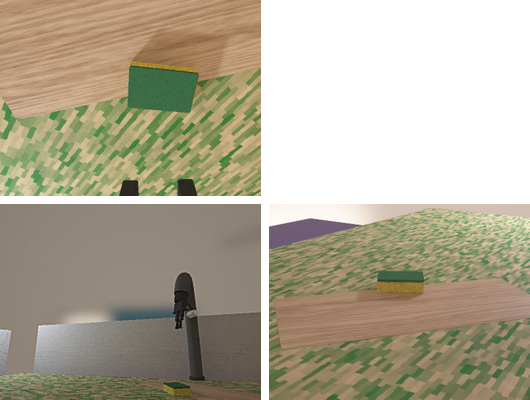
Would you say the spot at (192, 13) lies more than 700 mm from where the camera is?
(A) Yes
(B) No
B
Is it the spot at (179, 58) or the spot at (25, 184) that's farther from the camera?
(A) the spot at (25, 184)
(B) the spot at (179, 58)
A
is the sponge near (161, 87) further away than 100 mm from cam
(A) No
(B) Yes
B
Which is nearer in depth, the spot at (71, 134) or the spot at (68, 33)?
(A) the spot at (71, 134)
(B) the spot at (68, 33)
B
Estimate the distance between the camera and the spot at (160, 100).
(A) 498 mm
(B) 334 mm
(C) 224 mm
B
